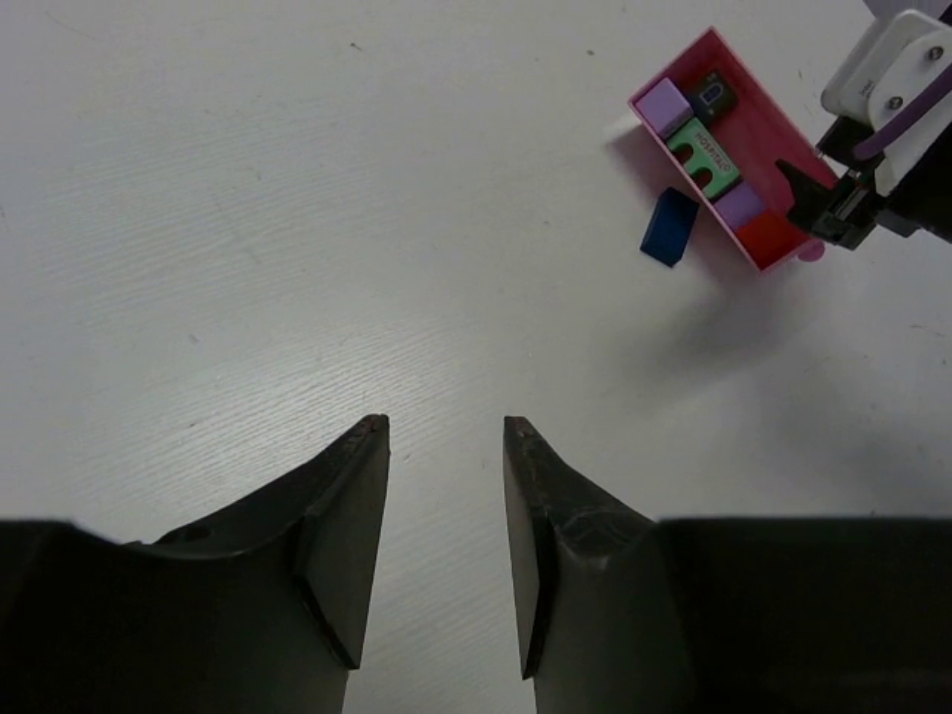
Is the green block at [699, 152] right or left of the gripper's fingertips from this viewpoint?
Right.
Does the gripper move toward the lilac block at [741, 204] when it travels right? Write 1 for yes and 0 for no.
1
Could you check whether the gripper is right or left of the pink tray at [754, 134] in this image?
Left.
